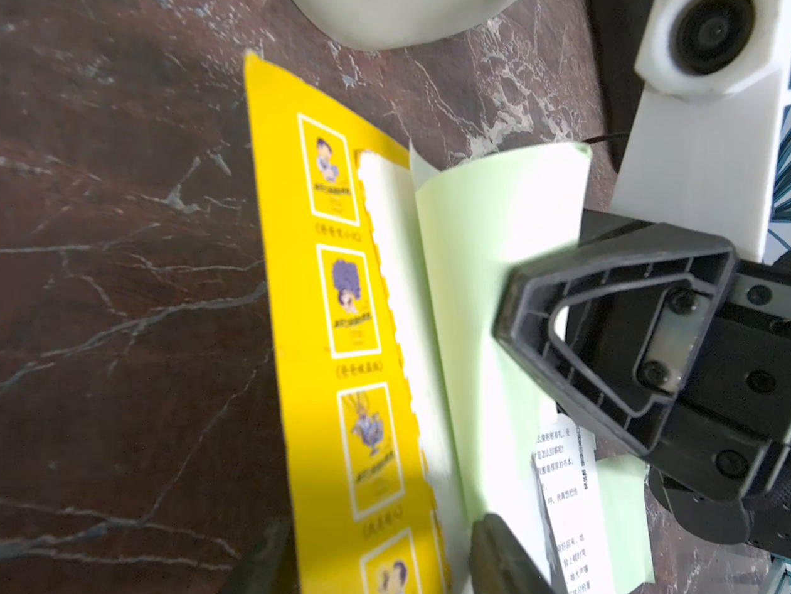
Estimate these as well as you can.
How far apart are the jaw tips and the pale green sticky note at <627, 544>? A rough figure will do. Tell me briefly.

259 mm away.

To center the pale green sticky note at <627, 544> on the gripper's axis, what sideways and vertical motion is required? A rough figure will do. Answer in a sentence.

To center the pale green sticky note at <627, 544> on the tool axis, the gripper moves 160 mm to the right and 171 mm down.

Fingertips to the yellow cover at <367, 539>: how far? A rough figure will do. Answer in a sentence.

The fingertips are 18 mm from the yellow cover at <367, 539>.

